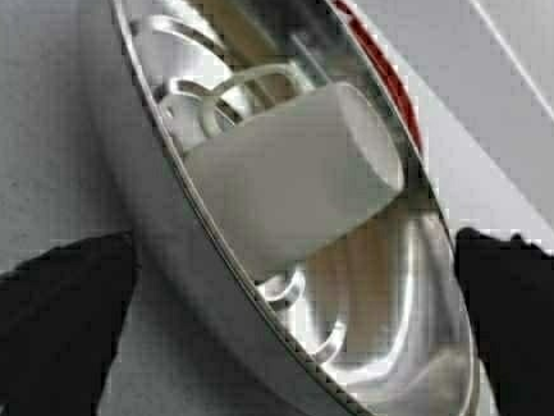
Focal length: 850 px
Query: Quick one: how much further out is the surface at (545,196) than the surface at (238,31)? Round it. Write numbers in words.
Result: Sixty-eight centimetres.
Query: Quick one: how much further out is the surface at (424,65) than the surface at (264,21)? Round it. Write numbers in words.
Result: Forty-four centimetres.
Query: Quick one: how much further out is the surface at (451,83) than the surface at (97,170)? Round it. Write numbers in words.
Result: Sixty-one centimetres.
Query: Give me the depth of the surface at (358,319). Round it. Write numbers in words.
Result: Forty-two centimetres.
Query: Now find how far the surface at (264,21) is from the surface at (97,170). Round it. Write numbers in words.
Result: Seventeen centimetres.
